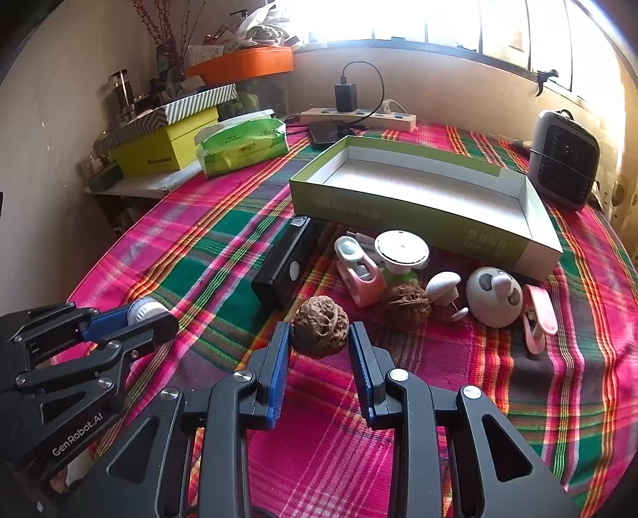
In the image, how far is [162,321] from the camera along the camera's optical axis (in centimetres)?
11.9

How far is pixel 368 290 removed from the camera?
0.140 m

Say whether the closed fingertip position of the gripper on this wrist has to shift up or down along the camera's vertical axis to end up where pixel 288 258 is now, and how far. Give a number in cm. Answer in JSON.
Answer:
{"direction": "up", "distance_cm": 4.3}

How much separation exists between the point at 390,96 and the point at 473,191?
43.9cm

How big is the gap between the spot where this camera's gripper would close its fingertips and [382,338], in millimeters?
38

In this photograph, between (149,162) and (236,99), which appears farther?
(236,99)

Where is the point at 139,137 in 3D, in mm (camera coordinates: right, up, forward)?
(-338, 248, 326)

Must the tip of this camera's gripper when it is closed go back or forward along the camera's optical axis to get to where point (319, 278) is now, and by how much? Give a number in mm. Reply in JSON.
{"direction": "forward", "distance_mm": 43}

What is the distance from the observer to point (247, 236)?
0.216 metres

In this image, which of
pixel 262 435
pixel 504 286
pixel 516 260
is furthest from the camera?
pixel 516 260

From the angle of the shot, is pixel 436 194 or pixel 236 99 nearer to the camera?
pixel 436 194

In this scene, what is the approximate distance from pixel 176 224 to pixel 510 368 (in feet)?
1.088

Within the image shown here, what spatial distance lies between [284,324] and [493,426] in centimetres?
9.8

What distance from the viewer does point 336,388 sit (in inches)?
4.65

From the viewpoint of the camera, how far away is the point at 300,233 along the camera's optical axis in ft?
0.551

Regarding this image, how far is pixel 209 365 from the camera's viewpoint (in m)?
0.132

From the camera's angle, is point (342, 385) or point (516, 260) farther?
point (516, 260)

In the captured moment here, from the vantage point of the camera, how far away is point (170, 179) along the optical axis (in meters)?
0.363

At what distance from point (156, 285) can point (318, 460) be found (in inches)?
7.47

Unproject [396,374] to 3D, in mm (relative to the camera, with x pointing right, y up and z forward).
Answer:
(28, -38, 77)

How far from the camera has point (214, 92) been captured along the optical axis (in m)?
0.365

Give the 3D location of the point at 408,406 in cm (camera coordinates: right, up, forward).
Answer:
(2.7, -4.2, 6.2)

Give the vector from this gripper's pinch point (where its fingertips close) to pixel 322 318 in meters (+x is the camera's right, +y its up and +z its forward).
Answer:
(0.001, 0.014, -0.021)

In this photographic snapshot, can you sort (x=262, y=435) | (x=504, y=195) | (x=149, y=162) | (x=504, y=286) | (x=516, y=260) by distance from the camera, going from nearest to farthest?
(x=262, y=435) < (x=504, y=286) < (x=516, y=260) < (x=504, y=195) < (x=149, y=162)

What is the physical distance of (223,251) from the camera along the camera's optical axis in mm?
205

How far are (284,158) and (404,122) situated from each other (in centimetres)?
26.1

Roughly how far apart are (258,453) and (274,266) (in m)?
0.108
